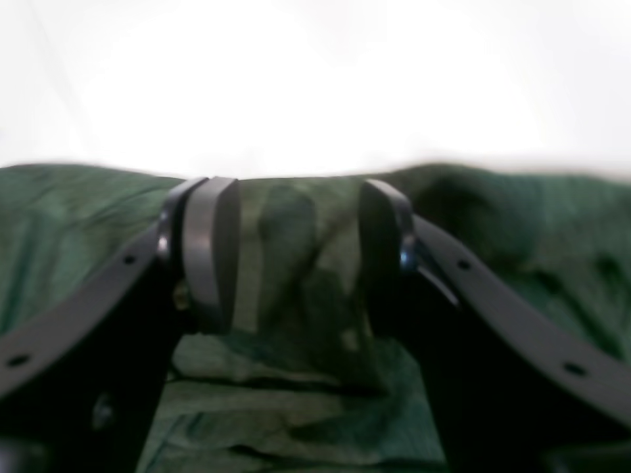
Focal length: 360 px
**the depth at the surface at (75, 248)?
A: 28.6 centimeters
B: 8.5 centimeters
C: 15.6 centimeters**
C

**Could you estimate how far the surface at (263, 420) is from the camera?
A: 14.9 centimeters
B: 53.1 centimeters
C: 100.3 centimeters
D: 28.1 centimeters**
A

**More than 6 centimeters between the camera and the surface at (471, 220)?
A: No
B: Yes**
B

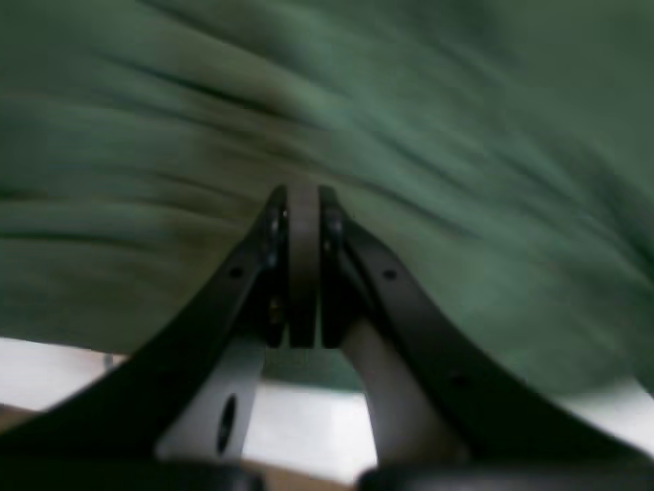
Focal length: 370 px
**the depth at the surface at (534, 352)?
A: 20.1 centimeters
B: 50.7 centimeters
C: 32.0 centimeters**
A

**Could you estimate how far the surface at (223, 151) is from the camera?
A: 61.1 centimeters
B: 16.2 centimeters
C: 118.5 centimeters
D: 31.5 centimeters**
B

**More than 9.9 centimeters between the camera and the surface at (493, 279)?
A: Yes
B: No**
A

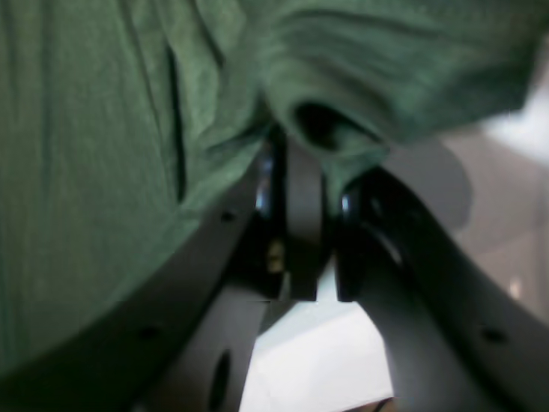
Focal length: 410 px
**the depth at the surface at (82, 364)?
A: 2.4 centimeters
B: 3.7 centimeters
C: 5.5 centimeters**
C

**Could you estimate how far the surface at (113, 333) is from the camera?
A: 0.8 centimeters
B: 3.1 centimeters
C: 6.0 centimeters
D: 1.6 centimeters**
C

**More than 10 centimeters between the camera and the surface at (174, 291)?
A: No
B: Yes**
A

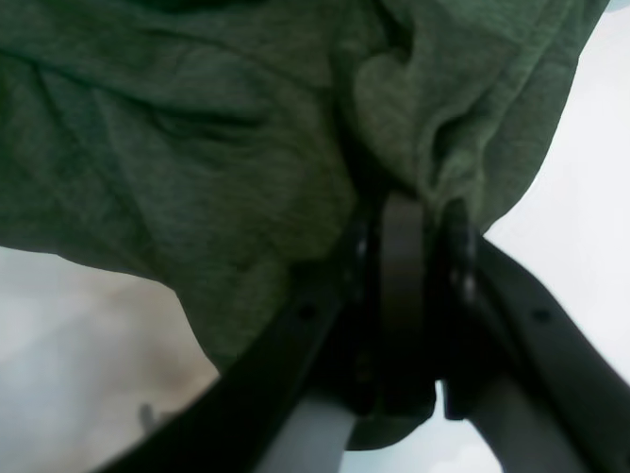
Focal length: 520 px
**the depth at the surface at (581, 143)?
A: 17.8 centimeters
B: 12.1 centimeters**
A

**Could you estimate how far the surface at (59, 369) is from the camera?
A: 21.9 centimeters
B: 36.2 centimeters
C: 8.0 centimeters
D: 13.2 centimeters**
A

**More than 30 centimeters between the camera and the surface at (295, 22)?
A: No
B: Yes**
A

